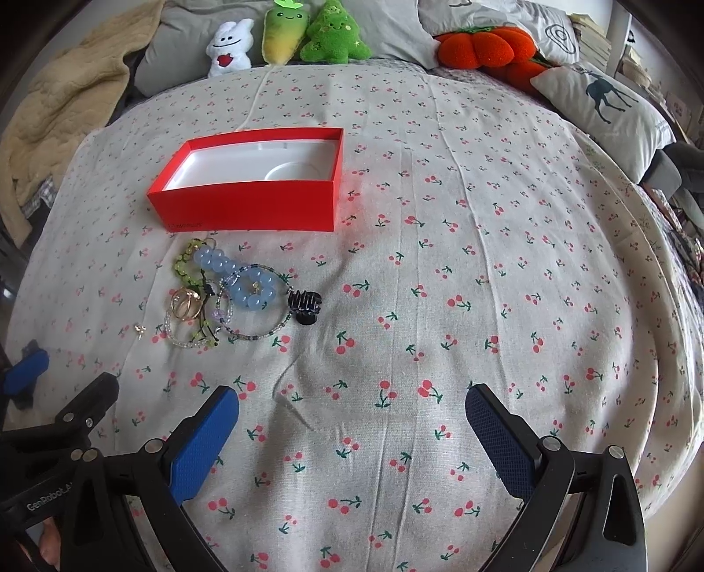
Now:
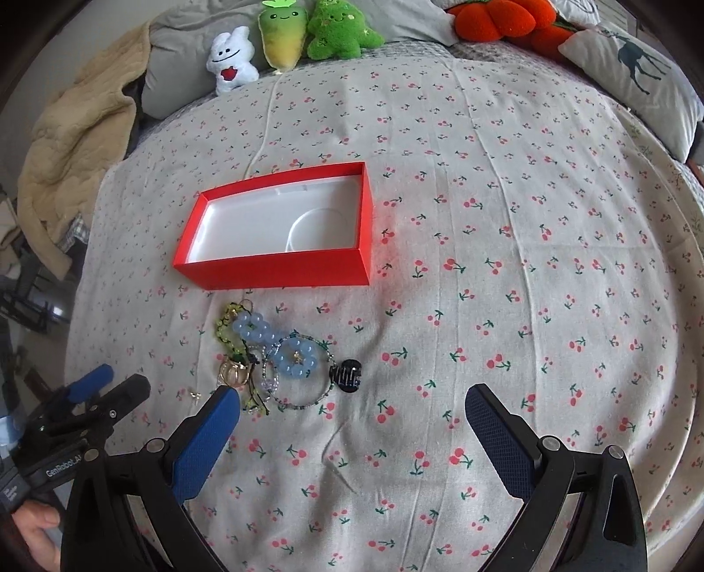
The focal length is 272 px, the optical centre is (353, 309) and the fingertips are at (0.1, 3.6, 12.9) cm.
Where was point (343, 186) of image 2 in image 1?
[320, 148]
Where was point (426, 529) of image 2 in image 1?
[398, 478]
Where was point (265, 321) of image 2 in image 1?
[226, 257]
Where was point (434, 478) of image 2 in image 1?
[402, 412]
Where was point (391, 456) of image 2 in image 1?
[353, 387]
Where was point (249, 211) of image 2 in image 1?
[229, 160]
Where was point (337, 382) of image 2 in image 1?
[296, 307]
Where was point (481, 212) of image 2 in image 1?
[440, 187]
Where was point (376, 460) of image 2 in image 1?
[336, 391]
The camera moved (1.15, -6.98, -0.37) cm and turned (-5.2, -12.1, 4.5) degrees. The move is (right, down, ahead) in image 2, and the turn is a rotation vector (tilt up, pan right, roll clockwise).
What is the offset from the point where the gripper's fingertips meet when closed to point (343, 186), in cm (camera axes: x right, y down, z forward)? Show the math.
In image 1: (320, 148)
Lens distortion: too large to triangulate
Estimated depth ~ 22.0 cm
Right of the camera ~ -0.8 cm
Down from the camera ~ -10.7 cm
From the fingertips = (right, down, depth) - fingertips = (-0.8, -10.7, 22.0) - (0.1, 3.6, 12.9) = (-0.9, -14.3, 9.1) cm
Between the fingers? no
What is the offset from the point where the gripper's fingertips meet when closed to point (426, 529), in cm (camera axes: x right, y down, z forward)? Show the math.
In image 1: (398, 478)
Lens distortion: too large to triangulate
Estimated depth ~ 13.9 cm
Right of the camera ~ 5.1 cm
Down from the camera ~ 15.4 cm
From the fingertips = (right, down, depth) - fingertips = (5.1, 15.4, 13.9) - (0.1, 3.6, 12.9) = (5.0, 11.8, 1.0) cm
Between the fingers? no
